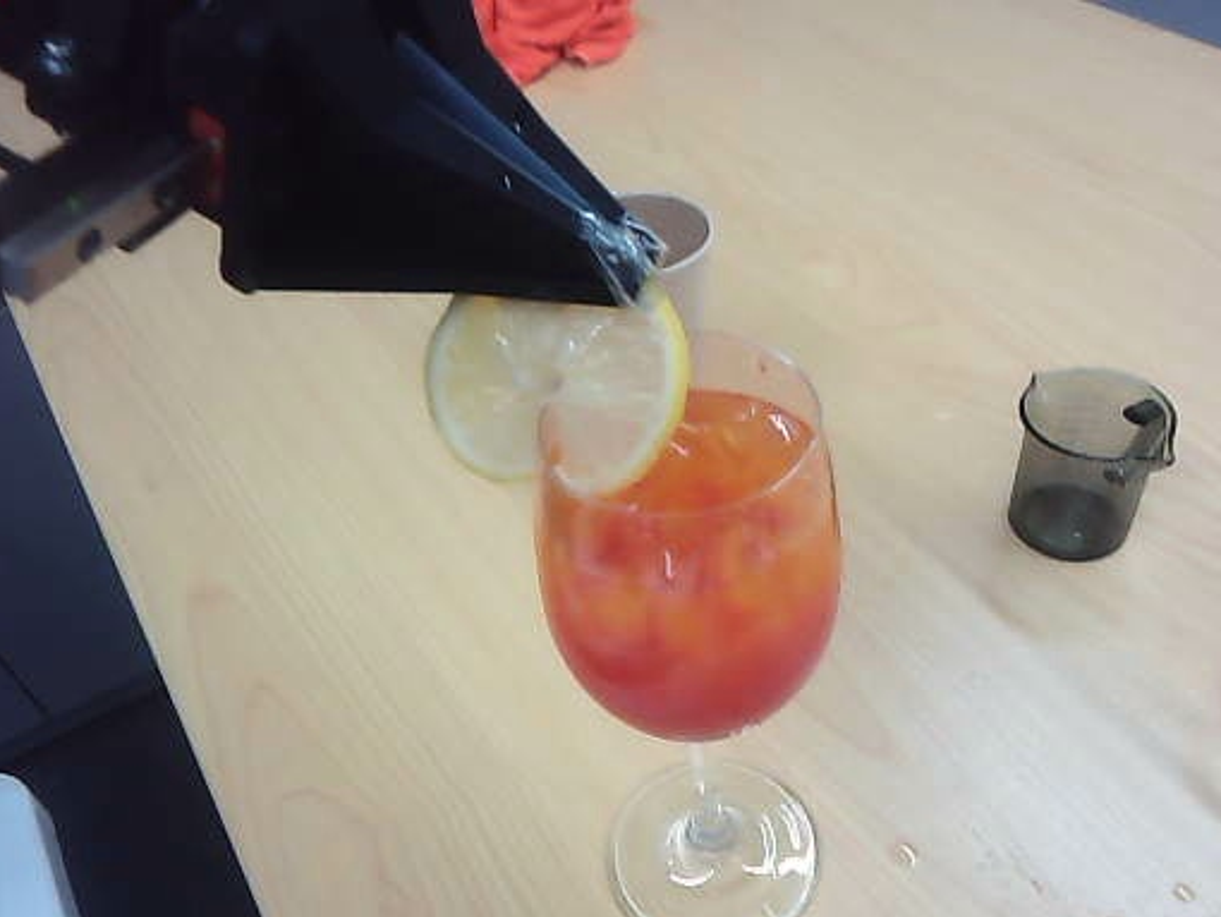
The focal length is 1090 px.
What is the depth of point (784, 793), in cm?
39.9
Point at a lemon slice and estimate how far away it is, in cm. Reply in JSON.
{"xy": [508, 360], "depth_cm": 24.4}
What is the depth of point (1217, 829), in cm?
37.6
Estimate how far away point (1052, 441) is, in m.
0.426
